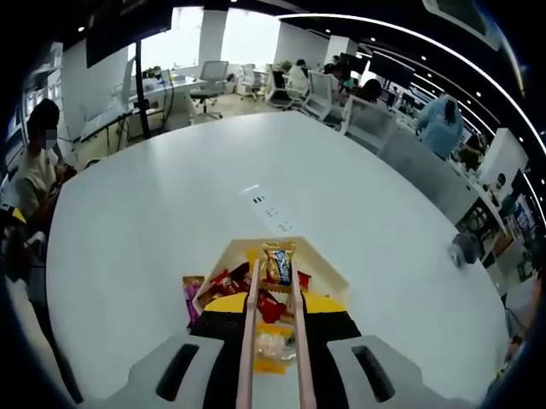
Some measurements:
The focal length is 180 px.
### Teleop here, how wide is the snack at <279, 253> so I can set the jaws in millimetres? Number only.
19

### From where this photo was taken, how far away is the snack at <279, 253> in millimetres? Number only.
143

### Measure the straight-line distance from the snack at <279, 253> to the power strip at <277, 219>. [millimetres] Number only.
208

